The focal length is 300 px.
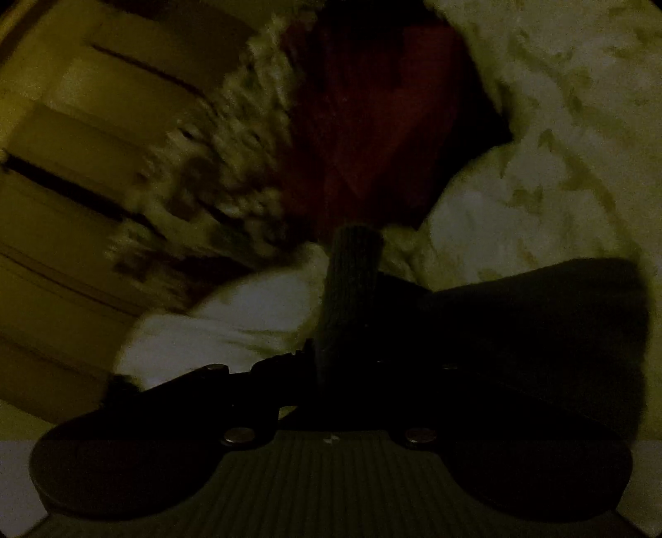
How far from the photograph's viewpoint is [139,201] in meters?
0.334

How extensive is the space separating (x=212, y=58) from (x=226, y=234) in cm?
162.5

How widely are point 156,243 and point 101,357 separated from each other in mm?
1193

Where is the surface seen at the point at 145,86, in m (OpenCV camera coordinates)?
(-0.926, -0.909, 1.122)

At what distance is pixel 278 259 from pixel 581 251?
0.334 metres

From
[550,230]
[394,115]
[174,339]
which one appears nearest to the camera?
[550,230]

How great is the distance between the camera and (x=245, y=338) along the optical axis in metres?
0.346

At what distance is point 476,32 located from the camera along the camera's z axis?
0.331 metres

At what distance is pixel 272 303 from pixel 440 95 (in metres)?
0.297

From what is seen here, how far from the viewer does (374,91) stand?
0.285 meters

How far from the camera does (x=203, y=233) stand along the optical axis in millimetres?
344

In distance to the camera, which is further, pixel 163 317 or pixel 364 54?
pixel 163 317

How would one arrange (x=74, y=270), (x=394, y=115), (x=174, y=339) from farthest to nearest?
(x=74, y=270) > (x=174, y=339) > (x=394, y=115)

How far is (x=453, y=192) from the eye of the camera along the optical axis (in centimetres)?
30.2

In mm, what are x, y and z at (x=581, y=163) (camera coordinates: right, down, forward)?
(218, -93, 192)

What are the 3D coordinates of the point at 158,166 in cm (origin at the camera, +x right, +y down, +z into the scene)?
(-23.2, -13.8, 35.0)

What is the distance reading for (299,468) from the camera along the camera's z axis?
0.155 ft

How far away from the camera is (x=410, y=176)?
0.308 metres

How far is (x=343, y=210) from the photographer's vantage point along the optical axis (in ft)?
1.128

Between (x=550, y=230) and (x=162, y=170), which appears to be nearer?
(x=550, y=230)

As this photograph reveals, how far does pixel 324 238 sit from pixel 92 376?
1402 millimetres

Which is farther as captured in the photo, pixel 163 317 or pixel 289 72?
pixel 163 317

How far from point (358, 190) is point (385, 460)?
0.991ft
